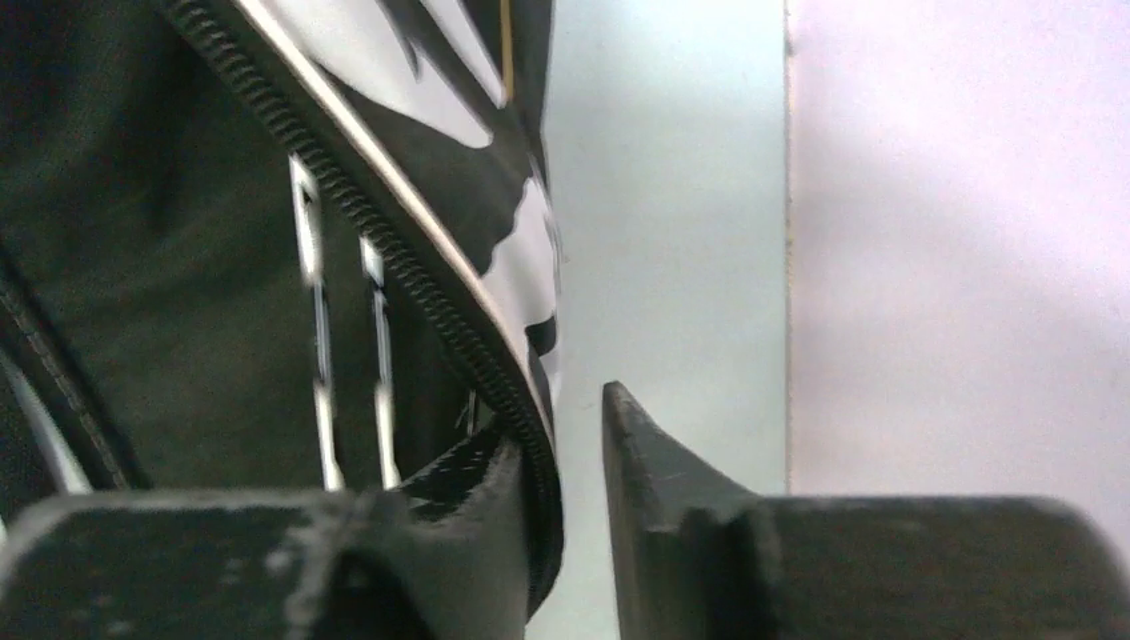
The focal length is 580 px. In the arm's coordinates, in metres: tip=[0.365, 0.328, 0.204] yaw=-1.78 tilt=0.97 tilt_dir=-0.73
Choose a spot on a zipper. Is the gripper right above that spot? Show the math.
Zipper: pixel (460, 314)
Spot straight below the gripper: (373, 336)
Error right in the picture ≈ -0.044 m, after correcting for the viewing angle (in raw pixels, the point is right of the landing spot)
Error up in the picture ≈ 0.023 m
Picture right, in the arm's axes = (cos(yaw), sin(yaw)) = (cos(-1.78), sin(-1.78)) = (-0.208, -0.978)
Picture up, in the arm's axes = (-sin(yaw), cos(yaw)) = (0.978, -0.208)
Move = error right × picture right + error up × picture up = -0.044 × (-0.208, -0.978) + 0.023 × (0.978, -0.208) = (0.032, 0.038) m
Target = tip + move = (0.365, 0.328) + (0.032, 0.038) = (0.397, 0.366) m
Distance to move = √(0.032² + 0.038²) = 0.050 m
Lined up (within 0.02 m)? 0.050 ≥ 0.02, so no
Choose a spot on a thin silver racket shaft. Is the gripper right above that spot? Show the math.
Thin silver racket shaft: pixel (323, 414)
Spot straight below the gripper: (373, 336)
Error right in the picture ≈ -0.024 m
Error up in the picture ≈ -0.038 m
Picture right, in the arm's axes = (cos(yaw), sin(yaw)) = (cos(-1.78), sin(-1.78)) = (-0.208, -0.978)
Picture up, in the arm's axes = (-sin(yaw), cos(yaw)) = (0.978, -0.208)
Move = error right × picture right + error up × picture up = -0.024 × (-0.208, -0.978) + (-0.038) × (0.978, -0.208) = (-0.032, 0.031) m
Target = tip + move = (0.365, 0.328) + (-0.032, 0.031) = (0.333, 0.359) m
Distance to move = √((-0.032)² + 0.031²) = 0.045 m
Lined up (within 0.02 m)? 0.045 ≥ 0.02, so no
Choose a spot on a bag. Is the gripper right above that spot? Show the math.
Bag: pixel (171, 103)
Spot straight below the gripper: (373, 336)
Error right in the picture ≈ -0.077 m
Error up in the picture ≈ 0.104 m
Picture right, in the arm's axes = (cos(yaw), sin(yaw)) = (cos(-1.78), sin(-1.78)) = (-0.208, -0.978)
Picture up, in the arm's axes = (-sin(yaw), cos(yaw)) = (0.978, -0.208)
Move = error right × picture right + error up × picture up = -0.077 × (-0.208, -0.978) + 0.104 × (0.978, -0.208) = (0.118, 0.054) m
Target = tip + move = (0.365, 0.328) + (0.118, 0.054) = (0.483, 0.382) m
Distance to move = √(0.118² + 0.054²) = 0.130 m
Lined up (within 0.02 m)? 0.130 ≥ 0.02, so no
